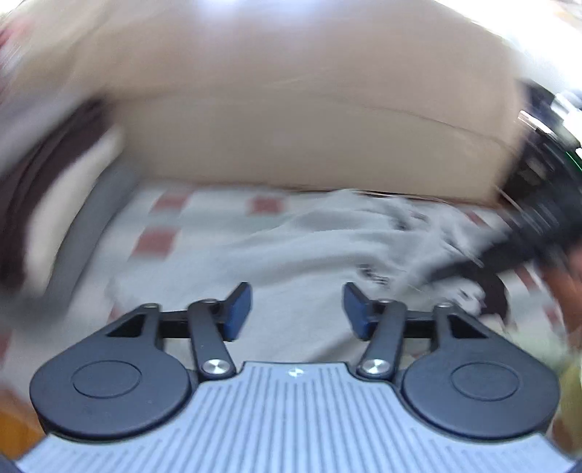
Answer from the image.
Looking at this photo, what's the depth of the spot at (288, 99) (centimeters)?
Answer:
49.2 cm
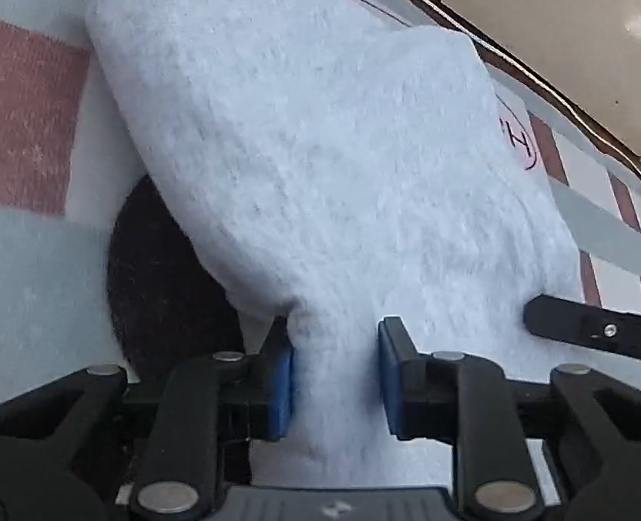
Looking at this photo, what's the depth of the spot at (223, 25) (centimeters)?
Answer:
16.8 cm
